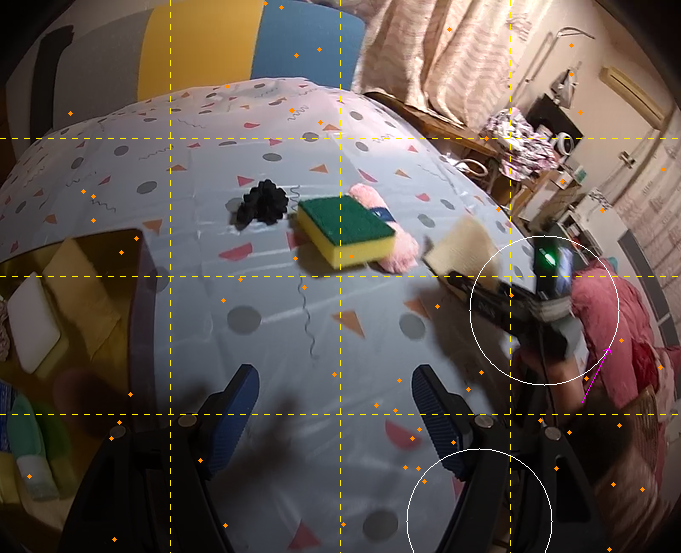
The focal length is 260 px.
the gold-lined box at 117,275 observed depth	191 millimetres
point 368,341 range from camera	244 millimetres
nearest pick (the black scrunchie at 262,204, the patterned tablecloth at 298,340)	the patterned tablecloth
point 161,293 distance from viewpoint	204 millimetres
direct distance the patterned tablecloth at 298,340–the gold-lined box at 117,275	195 millimetres
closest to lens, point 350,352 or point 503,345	point 350,352
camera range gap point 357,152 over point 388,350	182 millimetres
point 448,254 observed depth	327 millimetres
